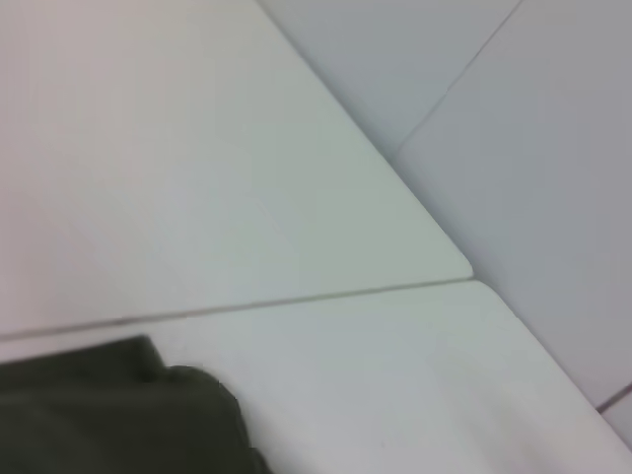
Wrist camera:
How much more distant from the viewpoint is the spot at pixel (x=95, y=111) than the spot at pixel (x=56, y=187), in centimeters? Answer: 8.4 centimetres
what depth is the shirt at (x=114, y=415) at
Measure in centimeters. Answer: 31.3 centimetres
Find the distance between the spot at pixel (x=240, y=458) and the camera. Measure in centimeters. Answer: 33.5 centimetres
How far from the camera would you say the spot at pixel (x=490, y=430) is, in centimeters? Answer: 49.9 centimetres
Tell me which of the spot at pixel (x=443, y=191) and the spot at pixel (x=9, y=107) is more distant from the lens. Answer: the spot at pixel (x=443, y=191)
